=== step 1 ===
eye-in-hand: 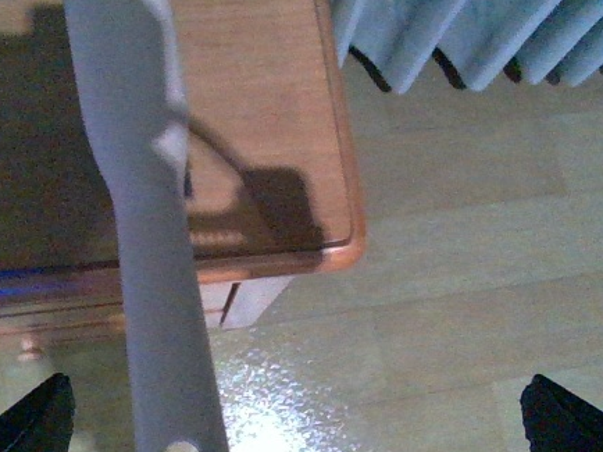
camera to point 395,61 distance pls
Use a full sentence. The distance from the camera to point 395,61 is 81.9 cm.
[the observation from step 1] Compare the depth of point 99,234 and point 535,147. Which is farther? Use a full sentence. Of the two, point 99,234 and point 535,147, the farther is point 535,147.
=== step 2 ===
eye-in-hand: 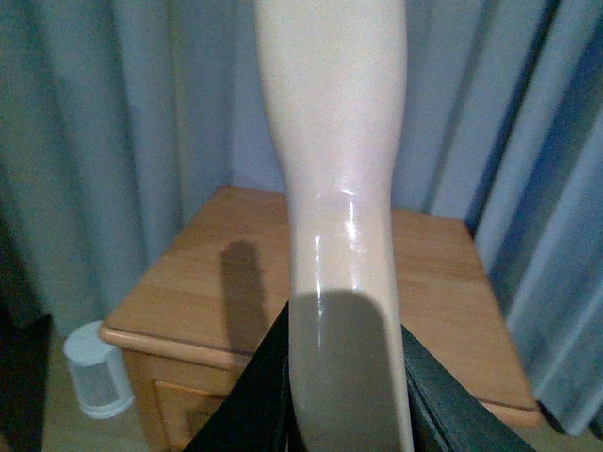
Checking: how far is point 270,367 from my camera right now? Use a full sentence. The camera is separated from point 270,367 by 7.3 cm.
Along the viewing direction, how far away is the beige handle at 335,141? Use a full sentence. The distance from the camera to the beige handle at 335,141 is 8.2 cm.
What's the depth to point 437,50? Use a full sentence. Seen from the camera, point 437,50 lies at a depth of 55.1 cm.
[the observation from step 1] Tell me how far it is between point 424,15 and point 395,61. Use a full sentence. Taking depth into account, point 424,15 and point 395,61 are 10.5 cm apart.
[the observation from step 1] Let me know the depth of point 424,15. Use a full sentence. Measured from the camera, point 424,15 is 71.9 cm away.
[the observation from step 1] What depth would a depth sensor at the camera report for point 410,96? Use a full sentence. From the look of it, point 410,96 is 92.2 cm from the camera.
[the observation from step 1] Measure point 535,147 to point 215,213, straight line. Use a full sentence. The actual distance between point 535,147 and point 215,213 is close to 79.9 cm.
